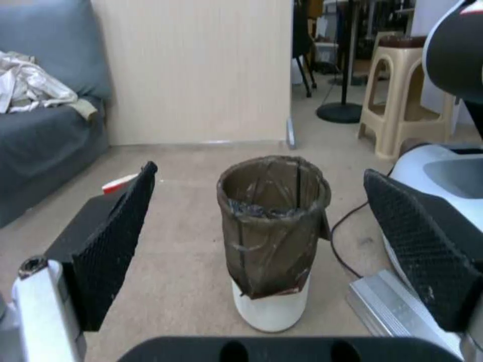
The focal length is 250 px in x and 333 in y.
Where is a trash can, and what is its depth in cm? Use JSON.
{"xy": [274, 197], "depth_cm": 69.1}
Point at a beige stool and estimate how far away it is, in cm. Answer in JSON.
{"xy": [396, 121], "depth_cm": 123.9}
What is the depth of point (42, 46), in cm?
129.4
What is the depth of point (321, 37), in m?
3.81
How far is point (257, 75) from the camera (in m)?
1.46
